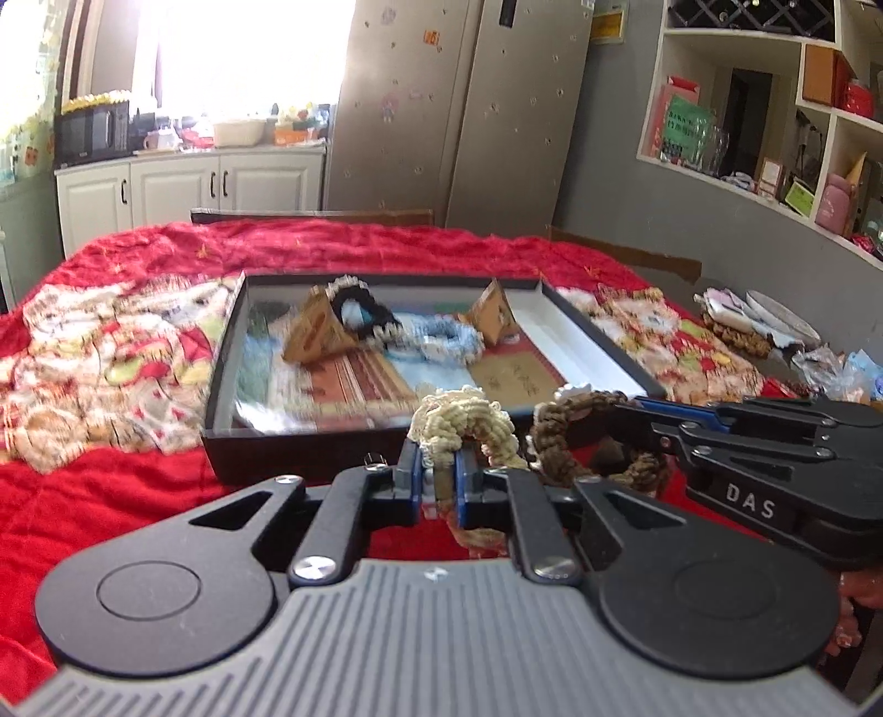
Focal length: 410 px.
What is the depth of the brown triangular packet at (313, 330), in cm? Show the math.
Physical span: about 4.8 cm
Opposite edges: (284, 350), (336, 316)
Apparent span = sqrt((336 - 284)^2 + (350 - 316)^2) = 62 px
Distance from the camera = focal length * physical span / apparent span = 410 * 4.8 / 62 = 31.7 cm
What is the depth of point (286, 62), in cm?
161.4
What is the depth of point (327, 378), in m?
0.295
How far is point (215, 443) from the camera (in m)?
0.185
